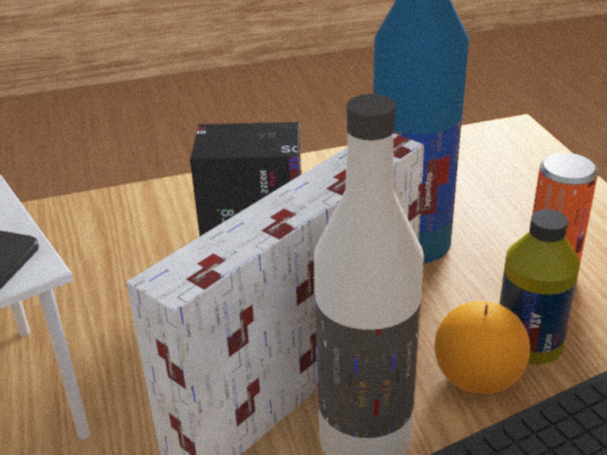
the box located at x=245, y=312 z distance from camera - 0.599m
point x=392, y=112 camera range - 0.503m
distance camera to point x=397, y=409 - 0.618m
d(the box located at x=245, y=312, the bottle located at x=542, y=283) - 0.258m
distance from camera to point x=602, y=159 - 2.571m
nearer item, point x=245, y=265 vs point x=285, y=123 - point x=245, y=265
